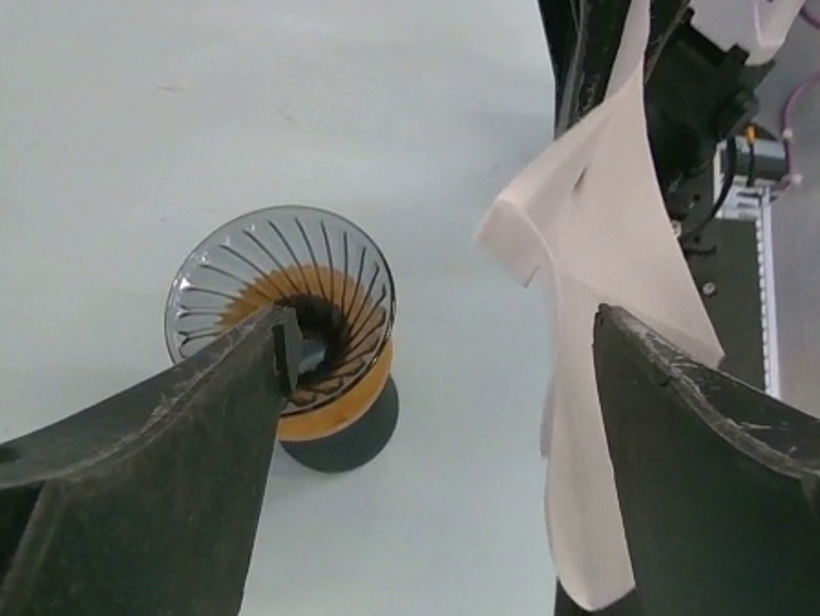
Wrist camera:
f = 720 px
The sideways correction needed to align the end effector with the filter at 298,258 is 3.1 inches left.
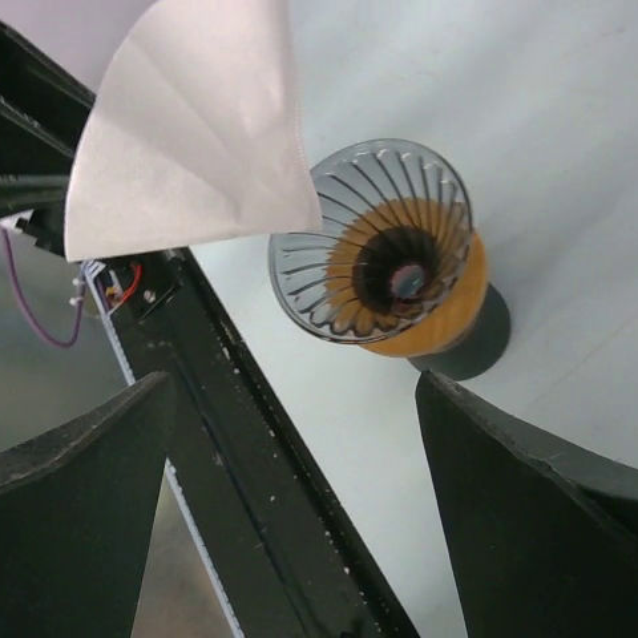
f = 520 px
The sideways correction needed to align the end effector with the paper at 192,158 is 1.6 inches left.
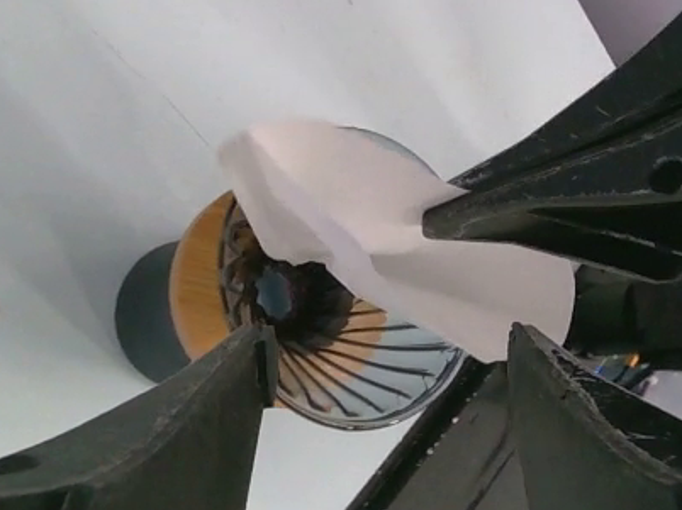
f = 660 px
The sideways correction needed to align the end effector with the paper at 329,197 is 0.7 inches left.
